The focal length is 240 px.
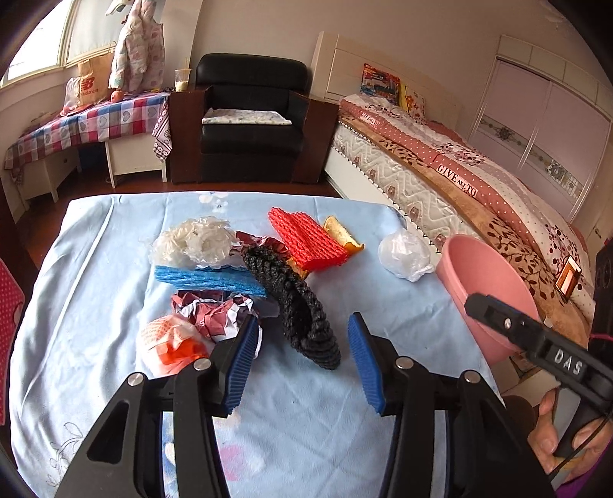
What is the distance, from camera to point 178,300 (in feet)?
0.519

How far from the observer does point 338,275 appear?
26.1 centimetres

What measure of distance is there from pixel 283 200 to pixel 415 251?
0.190 metres

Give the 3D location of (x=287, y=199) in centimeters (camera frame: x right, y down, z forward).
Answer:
(-2.5, -8.6, 32.9)

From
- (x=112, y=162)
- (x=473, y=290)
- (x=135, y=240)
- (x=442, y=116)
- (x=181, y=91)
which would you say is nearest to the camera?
(x=135, y=240)

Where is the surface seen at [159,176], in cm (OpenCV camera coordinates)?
(-90.5, -52.4, 119.6)

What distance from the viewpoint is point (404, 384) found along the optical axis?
6.7 centimetres

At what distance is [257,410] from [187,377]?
106mm

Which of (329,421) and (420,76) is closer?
(329,421)

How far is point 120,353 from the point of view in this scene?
0.463 ft

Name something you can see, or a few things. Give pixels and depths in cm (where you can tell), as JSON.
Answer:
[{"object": "paper bag", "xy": [89, 82]}, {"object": "black foam net", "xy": [302, 310]}, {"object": "bedspread", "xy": [458, 179], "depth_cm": 64.5}]

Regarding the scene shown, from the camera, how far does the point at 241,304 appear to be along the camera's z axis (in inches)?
6.20

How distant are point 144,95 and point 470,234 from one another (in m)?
1.681

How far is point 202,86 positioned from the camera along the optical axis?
106.2cm

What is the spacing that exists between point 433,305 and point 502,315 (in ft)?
0.455

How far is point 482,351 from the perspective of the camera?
0.225 metres

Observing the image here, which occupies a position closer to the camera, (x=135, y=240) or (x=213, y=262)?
(x=213, y=262)

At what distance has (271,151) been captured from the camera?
46.22 inches
